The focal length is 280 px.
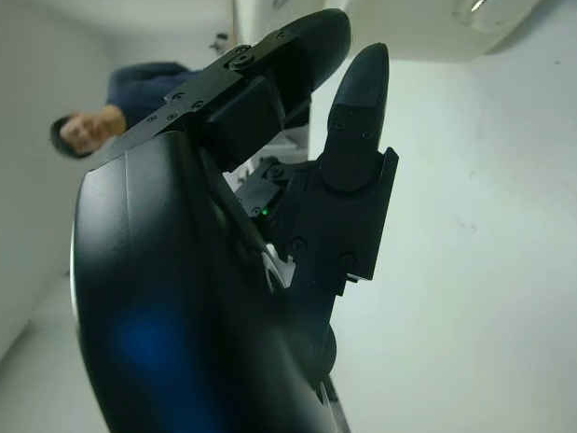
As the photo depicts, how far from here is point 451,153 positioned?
23.0cm

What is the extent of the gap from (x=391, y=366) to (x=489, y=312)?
0.696 ft

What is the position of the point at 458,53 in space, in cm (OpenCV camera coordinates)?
(10.9, -10.5, 17.4)

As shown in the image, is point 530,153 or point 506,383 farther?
point 506,383

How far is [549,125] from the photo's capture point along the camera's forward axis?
14.8 centimetres

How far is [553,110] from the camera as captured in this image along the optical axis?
0.145m

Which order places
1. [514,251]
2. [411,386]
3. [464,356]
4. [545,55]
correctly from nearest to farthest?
[545,55]
[514,251]
[464,356]
[411,386]

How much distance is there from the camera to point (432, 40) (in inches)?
6.33

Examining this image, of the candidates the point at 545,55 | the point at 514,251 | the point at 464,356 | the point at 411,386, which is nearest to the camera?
the point at 545,55

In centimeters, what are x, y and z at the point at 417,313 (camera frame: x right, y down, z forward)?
(14.2, 10.7, 31.2)

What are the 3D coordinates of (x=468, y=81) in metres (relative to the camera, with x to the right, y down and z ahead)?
(0.133, -0.099, 0.201)

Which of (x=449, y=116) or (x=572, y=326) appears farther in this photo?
(x=449, y=116)

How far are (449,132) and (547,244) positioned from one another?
111mm

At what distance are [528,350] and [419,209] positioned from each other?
14.2cm

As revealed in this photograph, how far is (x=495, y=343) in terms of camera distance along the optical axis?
21.1 centimetres

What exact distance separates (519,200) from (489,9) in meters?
0.112

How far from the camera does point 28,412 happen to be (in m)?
1.044

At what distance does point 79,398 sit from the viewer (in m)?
1.088

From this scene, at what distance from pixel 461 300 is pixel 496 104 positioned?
0.160 m

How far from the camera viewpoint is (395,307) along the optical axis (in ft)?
1.176

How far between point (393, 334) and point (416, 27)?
344 mm

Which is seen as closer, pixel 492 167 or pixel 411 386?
pixel 492 167

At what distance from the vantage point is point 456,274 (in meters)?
0.245
